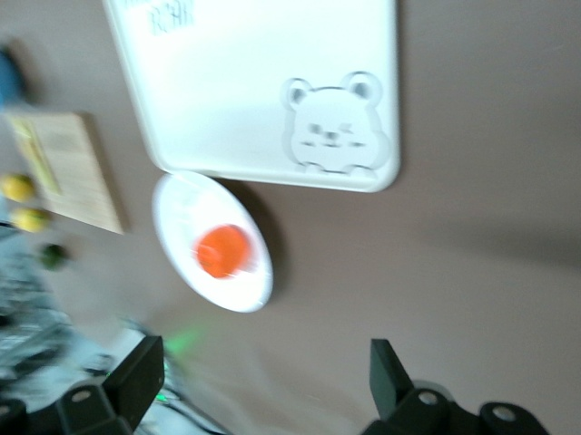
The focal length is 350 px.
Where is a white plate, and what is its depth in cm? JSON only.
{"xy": [192, 204], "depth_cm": 51.6}
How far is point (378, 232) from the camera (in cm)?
36.8
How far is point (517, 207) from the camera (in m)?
0.283
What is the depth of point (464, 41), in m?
0.258
